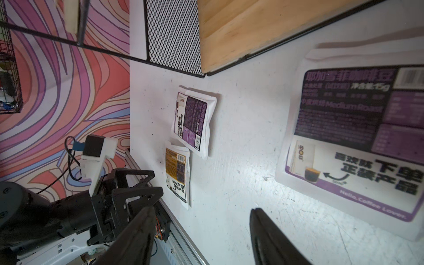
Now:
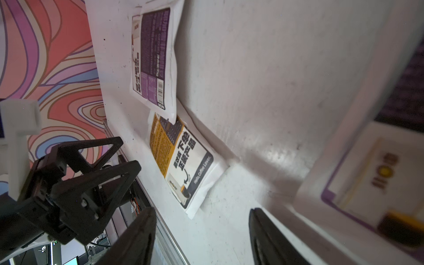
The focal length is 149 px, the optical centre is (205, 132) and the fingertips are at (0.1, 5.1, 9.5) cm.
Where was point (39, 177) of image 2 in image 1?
[103, 185]
